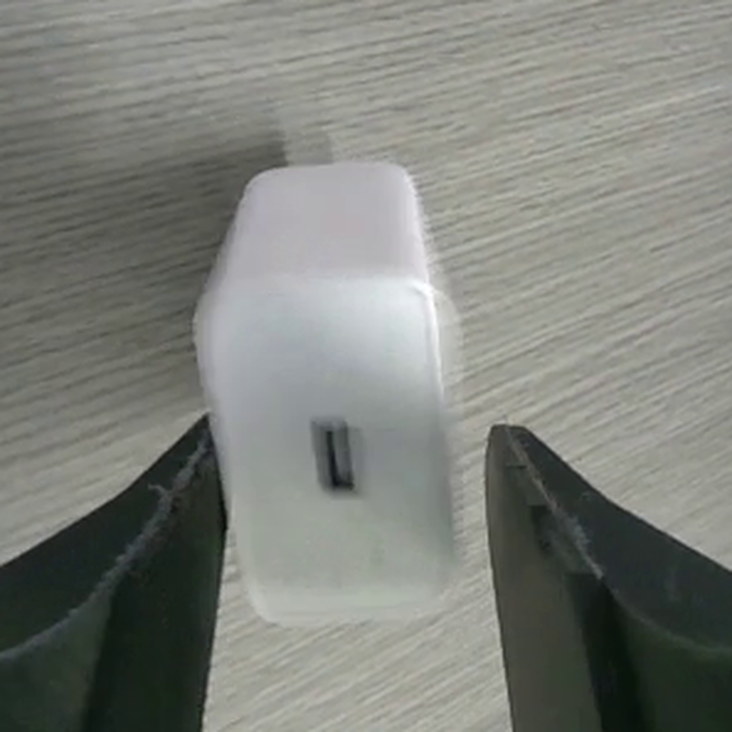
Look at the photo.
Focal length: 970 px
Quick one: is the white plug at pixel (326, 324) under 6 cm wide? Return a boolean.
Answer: True
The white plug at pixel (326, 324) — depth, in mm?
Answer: Roughly 124 mm.
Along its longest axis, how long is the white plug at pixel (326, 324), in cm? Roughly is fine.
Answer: Approximately 7 cm.
